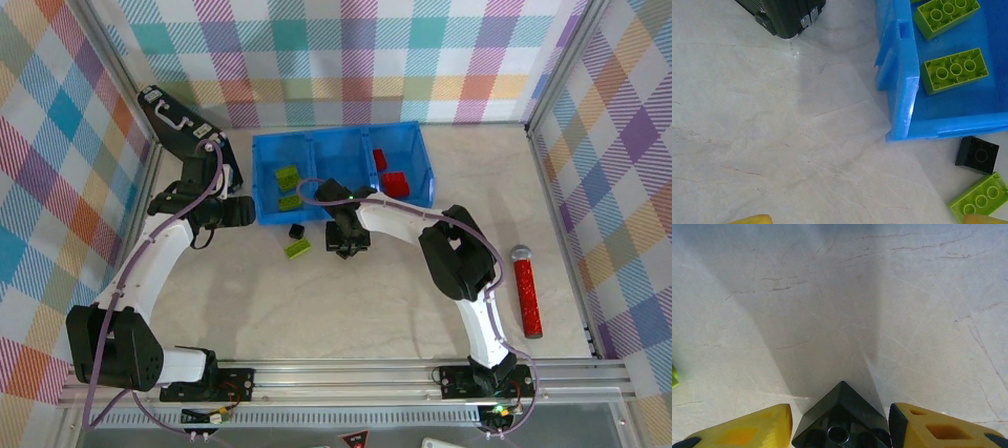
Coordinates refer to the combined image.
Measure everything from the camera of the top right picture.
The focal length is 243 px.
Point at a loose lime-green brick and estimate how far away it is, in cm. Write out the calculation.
Position in the image: (981, 197)
Endpoints: (956, 219), (1004, 182)
Size in pixels = √((1004 - 956)² + (219 - 182)²) = 61 px
Physical size ≈ 6.6 cm
Distance from the camera = focal length × physical size / size in pixels = 243 × 6.6 / 61 = 26.3 cm
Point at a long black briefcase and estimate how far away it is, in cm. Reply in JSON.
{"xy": [782, 7], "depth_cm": 19.7}
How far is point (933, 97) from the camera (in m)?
0.267
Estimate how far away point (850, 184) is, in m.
0.250
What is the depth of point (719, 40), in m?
0.254
